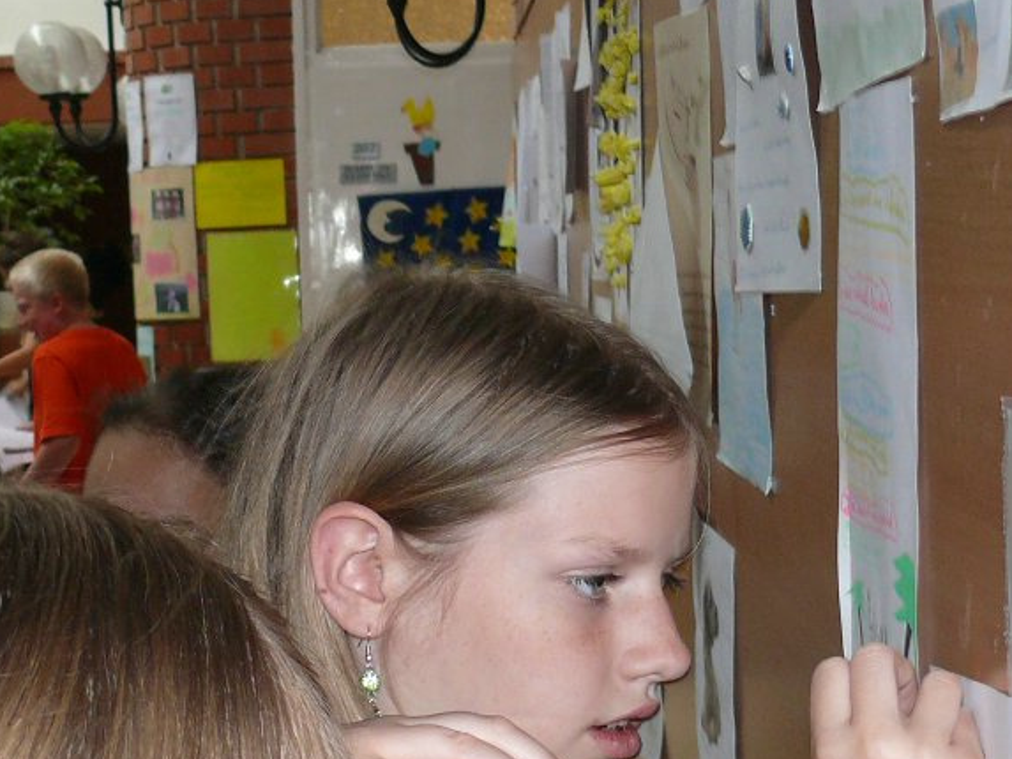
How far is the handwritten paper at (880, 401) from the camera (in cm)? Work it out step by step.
Edges: (876, 86), (876, 643)
Real size ≈ 33.5 cm
Apparent size = 643 − 86 = 557 px
Focal length ≈ 2210 px
Depth = focal length × real size ÷ apparent size = 2210 × 33.5 ÷ 557 = 132.9 cm
